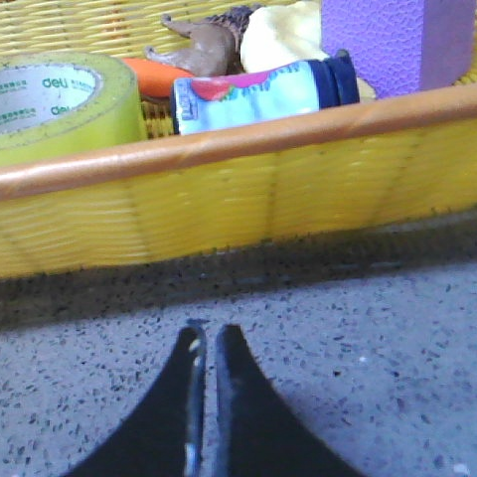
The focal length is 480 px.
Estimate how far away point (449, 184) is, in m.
0.16
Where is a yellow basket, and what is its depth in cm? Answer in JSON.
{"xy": [413, 156], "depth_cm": 14.4}
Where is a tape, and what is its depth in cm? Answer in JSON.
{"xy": [36, 106], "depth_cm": 25.7}
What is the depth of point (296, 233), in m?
0.18
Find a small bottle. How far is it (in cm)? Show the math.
Position in the image: (303, 86)
Edges: (171, 108), (354, 76)
Apparent size = sqrt((354 - 171)**2 + (108 - 76)**2) = 186 px
Real size ~ 7.7 cm
Distance from the camera = focal length * real size / apparent size = 480 * 7.7 / 186 = 19.9 cm
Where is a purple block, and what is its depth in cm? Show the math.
Position in the image: (406, 45)
Edges: (323, 48), (472, 48)
Apparent size = 472 - 323 = 149 px
Real size ~ 8.2 cm
Distance from the camera = focal length * real size / apparent size = 480 * 8.2 / 149 = 26.4 cm
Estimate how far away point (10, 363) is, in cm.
17.1
